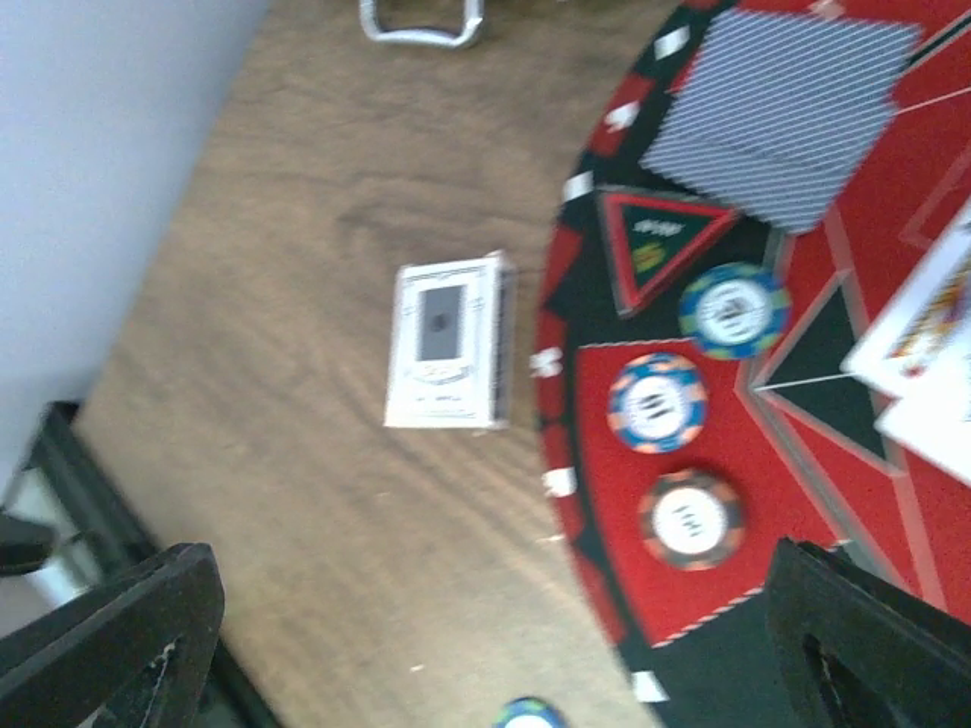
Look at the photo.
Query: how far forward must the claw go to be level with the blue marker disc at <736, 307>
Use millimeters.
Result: 162mm.
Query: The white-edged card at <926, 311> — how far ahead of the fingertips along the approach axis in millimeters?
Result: 139mm.
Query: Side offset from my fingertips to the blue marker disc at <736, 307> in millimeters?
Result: Right 102mm.
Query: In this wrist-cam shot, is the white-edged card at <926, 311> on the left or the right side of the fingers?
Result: Right.
